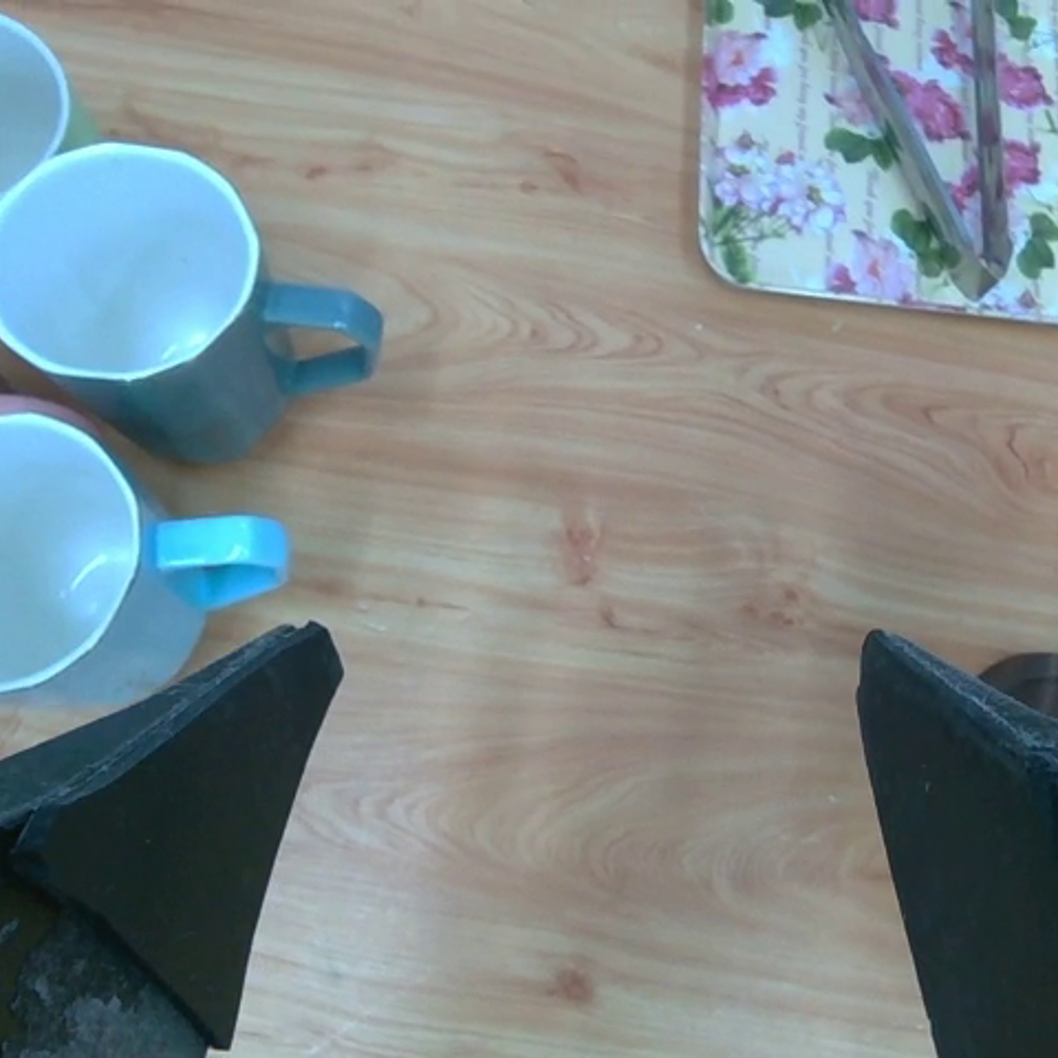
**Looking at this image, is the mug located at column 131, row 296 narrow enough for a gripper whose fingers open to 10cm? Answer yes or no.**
yes

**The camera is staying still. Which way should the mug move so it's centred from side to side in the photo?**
right

